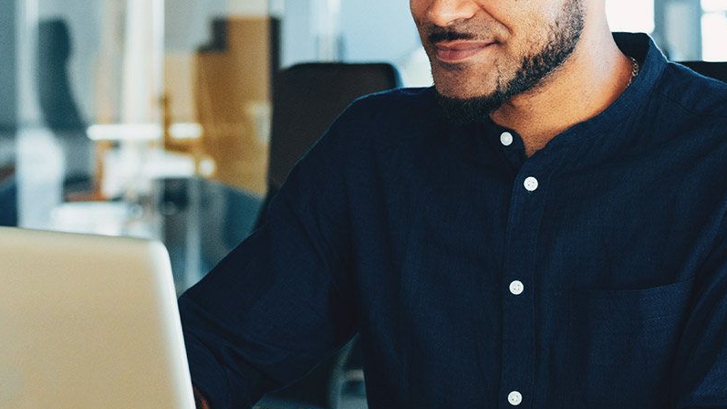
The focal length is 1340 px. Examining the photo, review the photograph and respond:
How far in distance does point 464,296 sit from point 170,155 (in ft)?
12.0

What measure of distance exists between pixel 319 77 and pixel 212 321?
127cm

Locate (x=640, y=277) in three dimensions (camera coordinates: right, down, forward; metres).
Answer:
(0.29, 0.08, 1.39)

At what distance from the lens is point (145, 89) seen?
196 inches

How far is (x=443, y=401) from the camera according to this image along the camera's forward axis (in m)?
1.49

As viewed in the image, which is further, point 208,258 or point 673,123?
point 208,258

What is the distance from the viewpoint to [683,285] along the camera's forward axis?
135cm

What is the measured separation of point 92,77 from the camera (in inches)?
192

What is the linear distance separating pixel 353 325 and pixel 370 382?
0.35ft

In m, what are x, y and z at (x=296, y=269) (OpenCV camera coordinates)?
(-0.08, 0.08, 1.61)

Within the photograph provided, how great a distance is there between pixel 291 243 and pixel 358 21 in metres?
3.24

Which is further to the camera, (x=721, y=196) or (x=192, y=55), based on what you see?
(x=192, y=55)

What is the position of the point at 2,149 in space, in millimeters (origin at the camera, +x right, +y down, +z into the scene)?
(-1305, -199, 4777)

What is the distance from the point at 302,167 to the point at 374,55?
10.2 feet

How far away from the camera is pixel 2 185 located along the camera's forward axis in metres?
4.79

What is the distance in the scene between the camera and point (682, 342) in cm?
132

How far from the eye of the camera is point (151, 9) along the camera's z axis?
4.94 m

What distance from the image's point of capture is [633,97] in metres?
1.48

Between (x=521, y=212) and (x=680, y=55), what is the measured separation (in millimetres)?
1564

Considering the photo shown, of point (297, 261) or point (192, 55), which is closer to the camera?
point (297, 261)

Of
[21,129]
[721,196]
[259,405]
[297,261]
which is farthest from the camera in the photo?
[21,129]

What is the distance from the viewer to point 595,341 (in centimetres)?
139

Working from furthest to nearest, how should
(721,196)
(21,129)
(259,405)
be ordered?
(21,129), (259,405), (721,196)
